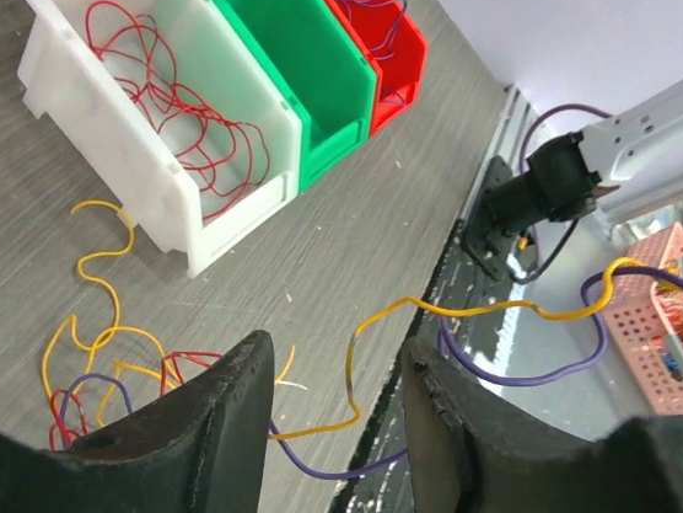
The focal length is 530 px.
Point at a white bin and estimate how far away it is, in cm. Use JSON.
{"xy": [74, 91], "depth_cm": 30.9}
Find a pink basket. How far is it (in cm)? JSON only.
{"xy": [635, 319], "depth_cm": 75.1}
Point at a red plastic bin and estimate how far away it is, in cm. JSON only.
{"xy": [375, 21], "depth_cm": 55.1}
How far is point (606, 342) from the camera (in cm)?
75.2
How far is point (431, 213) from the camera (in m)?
0.594
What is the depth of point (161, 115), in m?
0.396
